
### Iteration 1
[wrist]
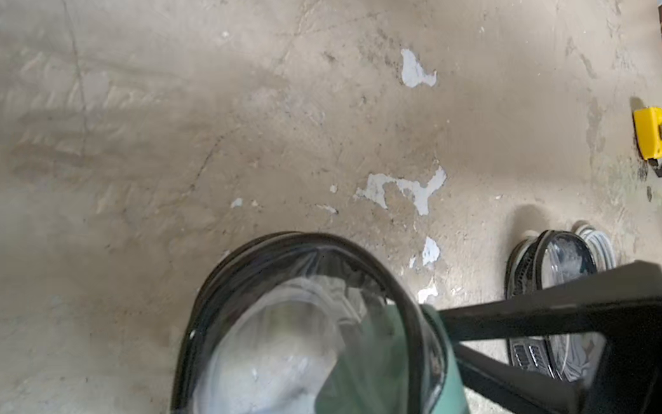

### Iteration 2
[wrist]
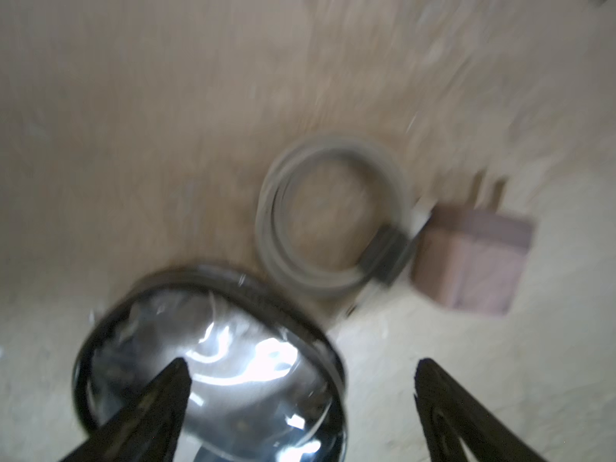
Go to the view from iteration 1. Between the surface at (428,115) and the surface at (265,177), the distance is 11.1cm.
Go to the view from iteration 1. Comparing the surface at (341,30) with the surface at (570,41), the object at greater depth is the surface at (570,41).
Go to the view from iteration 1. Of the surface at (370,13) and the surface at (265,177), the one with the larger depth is the surface at (370,13).
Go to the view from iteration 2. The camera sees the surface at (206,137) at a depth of 10.9cm.
